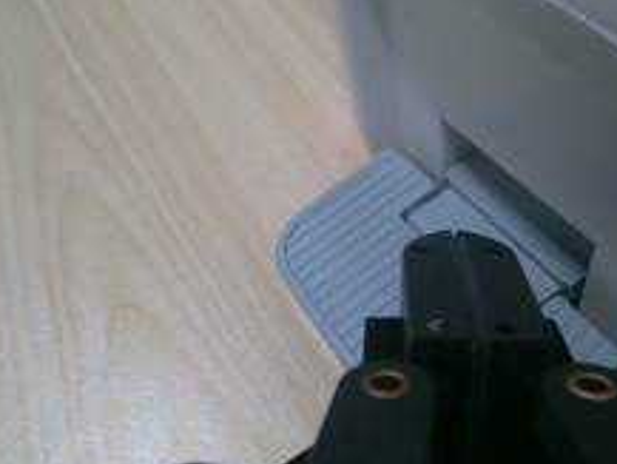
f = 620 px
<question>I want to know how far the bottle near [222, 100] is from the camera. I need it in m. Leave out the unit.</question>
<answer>no bottle in this image</answer>
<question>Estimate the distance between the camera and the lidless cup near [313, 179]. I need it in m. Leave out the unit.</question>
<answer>can't see any lidless cup</answer>
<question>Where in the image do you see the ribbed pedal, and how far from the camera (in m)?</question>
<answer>[351, 251], 0.111 meters</answer>
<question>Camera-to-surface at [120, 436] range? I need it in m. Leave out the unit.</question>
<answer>0.124</answer>
